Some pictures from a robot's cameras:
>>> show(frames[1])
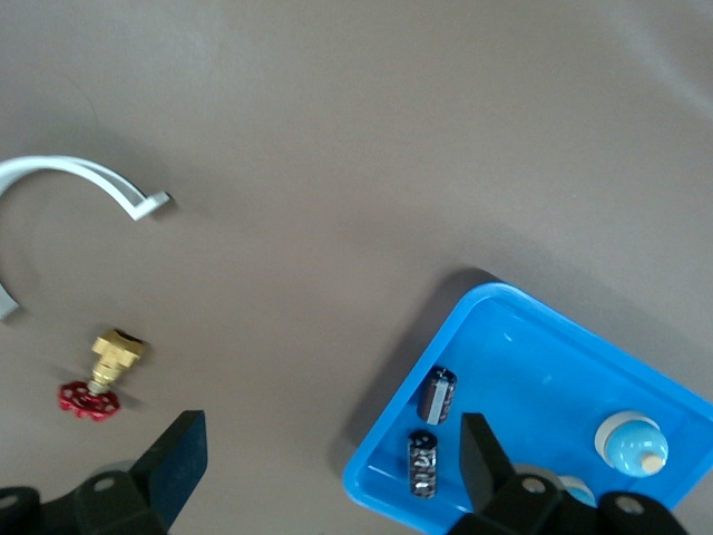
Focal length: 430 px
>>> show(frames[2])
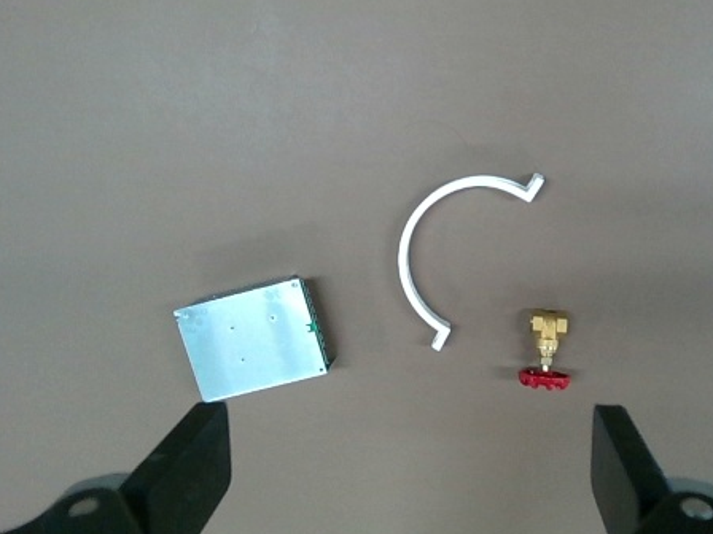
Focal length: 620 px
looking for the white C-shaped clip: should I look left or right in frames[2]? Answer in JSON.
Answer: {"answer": "right"}
